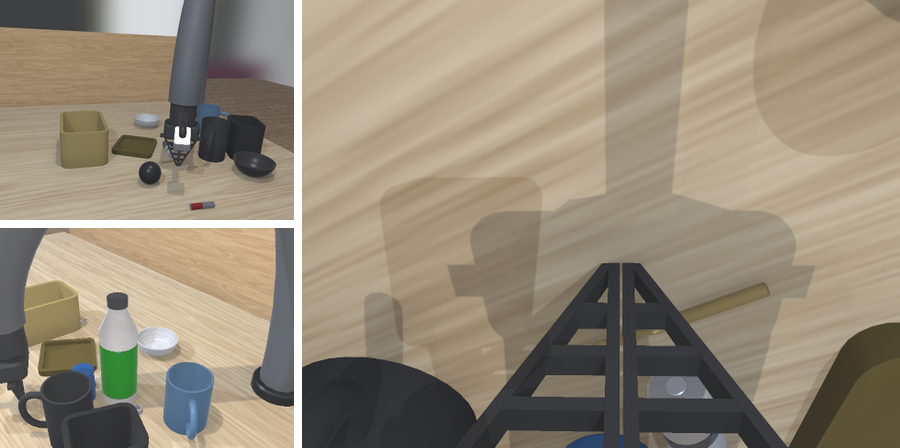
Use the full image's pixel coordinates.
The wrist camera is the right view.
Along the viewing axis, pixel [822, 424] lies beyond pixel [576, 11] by 6 cm.
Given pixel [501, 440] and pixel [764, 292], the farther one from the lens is pixel [501, 440].
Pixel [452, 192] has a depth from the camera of 12 cm.
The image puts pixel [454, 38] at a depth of 10 cm.
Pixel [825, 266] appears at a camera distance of 13 cm.
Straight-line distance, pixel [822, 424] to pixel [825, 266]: 6 cm.
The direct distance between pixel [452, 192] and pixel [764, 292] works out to 8 cm.
